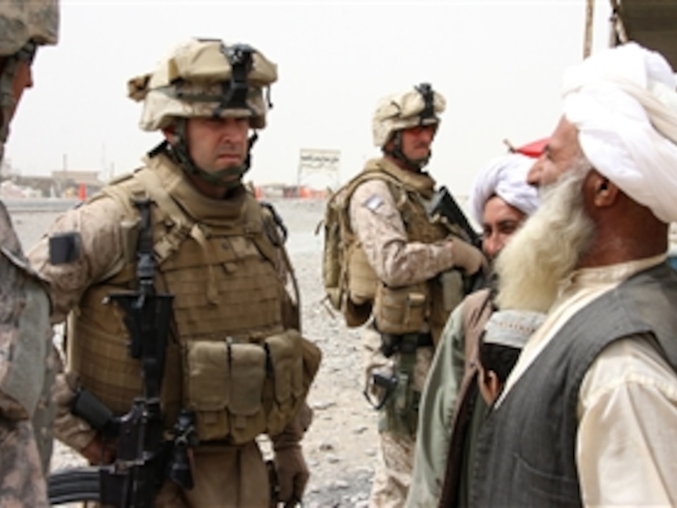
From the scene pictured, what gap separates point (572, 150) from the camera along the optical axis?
1.61 m

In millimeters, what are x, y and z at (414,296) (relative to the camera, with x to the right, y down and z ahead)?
(375, 208, 3956)

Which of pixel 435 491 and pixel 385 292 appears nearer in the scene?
pixel 435 491

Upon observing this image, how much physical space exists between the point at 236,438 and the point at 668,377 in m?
1.51

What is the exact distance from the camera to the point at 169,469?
2.37 meters

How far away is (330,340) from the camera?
30.1ft

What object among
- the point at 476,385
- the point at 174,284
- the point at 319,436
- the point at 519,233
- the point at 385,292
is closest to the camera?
the point at 519,233

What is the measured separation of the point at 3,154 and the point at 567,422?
1169 millimetres

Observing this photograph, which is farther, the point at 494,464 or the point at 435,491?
the point at 435,491

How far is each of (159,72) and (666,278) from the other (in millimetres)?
1785

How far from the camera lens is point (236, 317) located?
2.58m

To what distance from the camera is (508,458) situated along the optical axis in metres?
1.51

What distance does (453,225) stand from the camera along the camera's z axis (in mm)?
4227

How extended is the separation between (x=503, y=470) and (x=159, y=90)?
1713 millimetres

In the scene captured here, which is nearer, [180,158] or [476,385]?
[476,385]

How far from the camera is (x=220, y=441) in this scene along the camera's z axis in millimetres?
2546

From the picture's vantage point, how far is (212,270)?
2.53m

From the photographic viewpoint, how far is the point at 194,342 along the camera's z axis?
2.43 metres

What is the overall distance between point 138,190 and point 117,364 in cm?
54

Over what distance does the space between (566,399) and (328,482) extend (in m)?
3.67

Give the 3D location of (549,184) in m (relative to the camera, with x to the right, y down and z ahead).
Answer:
(0.44, -0.14, 1.66)

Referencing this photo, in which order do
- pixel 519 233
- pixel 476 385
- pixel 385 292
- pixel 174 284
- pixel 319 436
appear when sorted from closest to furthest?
1. pixel 519 233
2. pixel 476 385
3. pixel 174 284
4. pixel 385 292
5. pixel 319 436

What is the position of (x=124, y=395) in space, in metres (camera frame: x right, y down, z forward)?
(-0.64, 0.43, 2.42)
